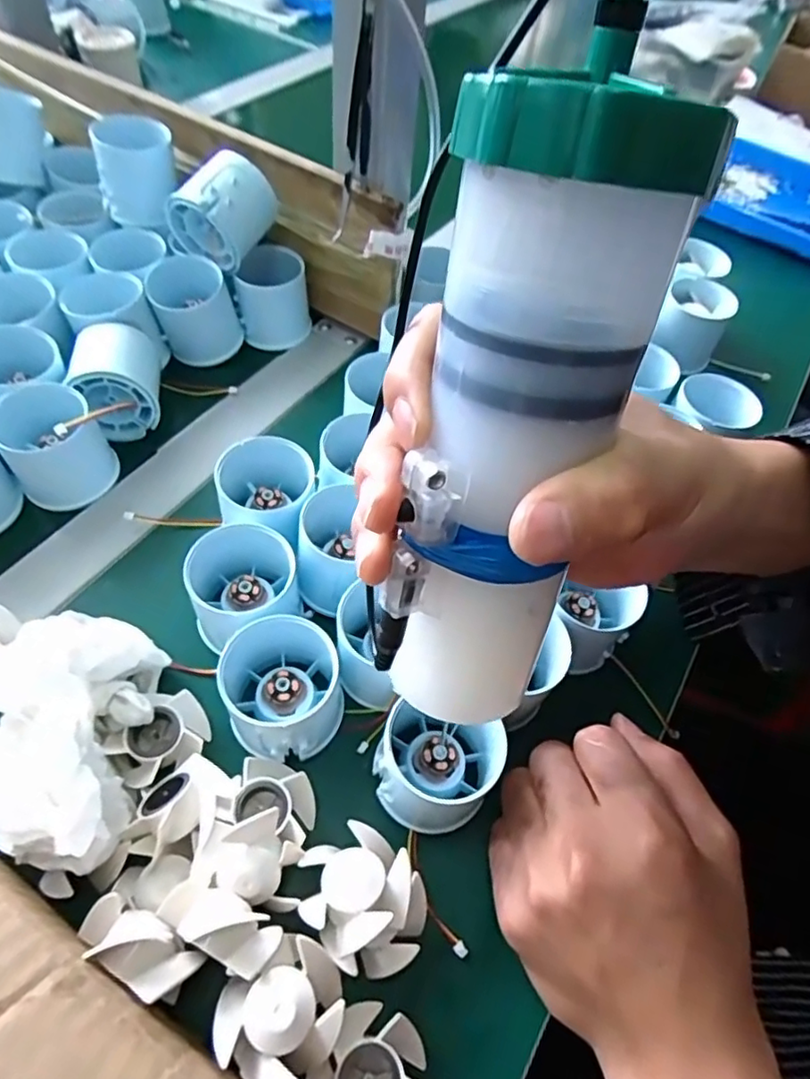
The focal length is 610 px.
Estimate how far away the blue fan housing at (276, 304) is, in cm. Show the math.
Edges: (271, 244), (271, 352)
Physical size ≈ 7.9 cm
Apparent size = 352 - 244 = 108 px
Distance = focal length × physical size / apparent size = 610 × 7.9 / 108 = 44.6 cm
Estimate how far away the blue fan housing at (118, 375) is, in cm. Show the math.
Edges: (112, 323), (112, 442)
Physical size ≈ 7.6 cm
Apparent size = 442 - 323 = 119 px
Distance = focal length × physical size / apparent size = 610 × 7.6 / 119 = 39.0 cm
